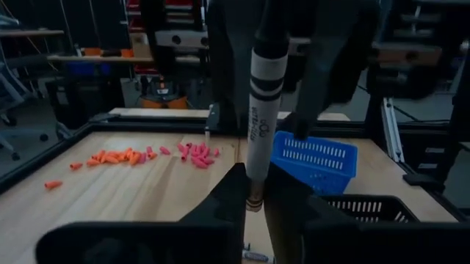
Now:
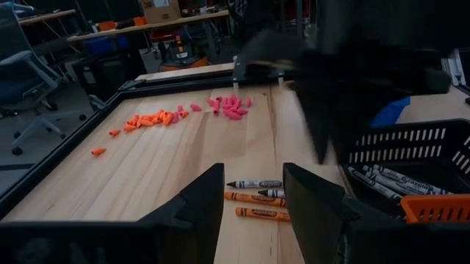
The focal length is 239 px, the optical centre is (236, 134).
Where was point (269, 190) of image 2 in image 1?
hidden
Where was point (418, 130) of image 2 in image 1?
[359, 202]
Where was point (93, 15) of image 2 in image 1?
[80, 39]
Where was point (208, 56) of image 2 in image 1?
[189, 96]
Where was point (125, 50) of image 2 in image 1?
[107, 76]
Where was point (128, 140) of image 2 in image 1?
[88, 175]
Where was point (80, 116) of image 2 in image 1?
[41, 136]
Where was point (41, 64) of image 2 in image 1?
[11, 77]
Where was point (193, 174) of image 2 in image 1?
[149, 220]
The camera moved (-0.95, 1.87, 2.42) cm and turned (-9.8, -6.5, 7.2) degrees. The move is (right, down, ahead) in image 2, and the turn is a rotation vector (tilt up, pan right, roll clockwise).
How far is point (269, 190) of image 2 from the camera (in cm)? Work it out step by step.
Match in image 1: hidden, so can't triangulate
Estimated depth ≈ 29.3 cm
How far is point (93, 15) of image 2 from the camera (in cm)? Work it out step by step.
Match in image 1: (80, 39)
Lens distortion: small
With the camera's turn undone = (80, 39) rotated by (9.8, 6.5, -7.2) degrees = (93, 16)
Parallax in y = 16 - 15 = 1 px, too small to triangulate
Estimated depth ≈ 352.9 cm
